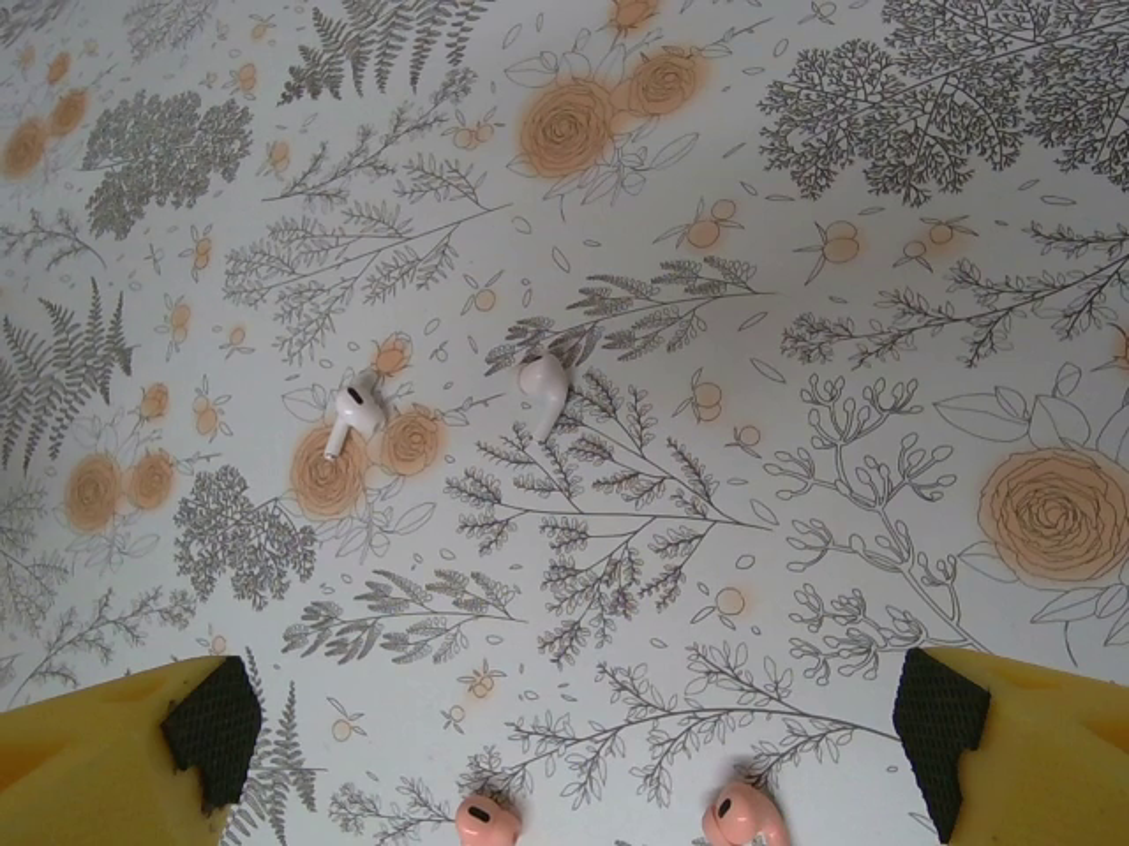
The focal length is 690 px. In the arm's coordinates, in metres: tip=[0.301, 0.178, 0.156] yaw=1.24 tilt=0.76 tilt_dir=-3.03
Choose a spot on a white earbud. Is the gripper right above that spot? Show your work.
White earbud: at (542, 379)
Going straight down, the gripper lands at: (742, 625)
Offset right in the image ~ -0.062 m
Offset up in the image ~ 0.086 m
Image right, in the arm's axes = (cos(yaw), sin(yaw)) = (cos(1.24), sin(1.24)) = (0.325, 0.946)
Image up, in the arm's axes = (-sin(yaw), cos(yaw)) = (-0.946, 0.325)
Move = offset right * image right + offset up * image up = -0.062 * (0.325, 0.946) + 0.086 * (-0.946, 0.325) = (-0.102, -0.031) m
Target = tip + move = (0.301, 0.178) + (-0.102, -0.031) = (0.199, 0.147) m
Length of the move = sqrt((-0.102)**2 + (-0.031)**2) = 0.107 m
Lined up (within 0.02 m)? 0.107 >= 0.02, so no
